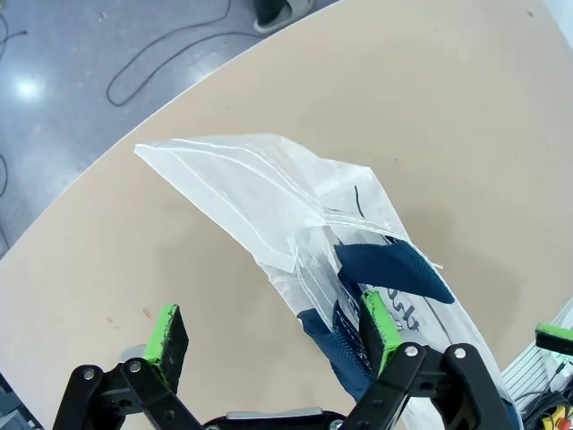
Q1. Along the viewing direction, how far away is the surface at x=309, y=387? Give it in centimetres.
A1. ~38.0cm.

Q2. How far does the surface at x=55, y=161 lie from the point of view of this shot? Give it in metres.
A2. ~1.207m.

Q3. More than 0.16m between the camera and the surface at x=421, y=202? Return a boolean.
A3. True

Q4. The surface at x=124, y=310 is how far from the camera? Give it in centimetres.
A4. ~36.5cm.

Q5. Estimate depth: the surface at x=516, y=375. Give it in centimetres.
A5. ~39.9cm.

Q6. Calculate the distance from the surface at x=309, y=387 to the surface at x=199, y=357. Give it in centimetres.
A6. ~14.5cm.

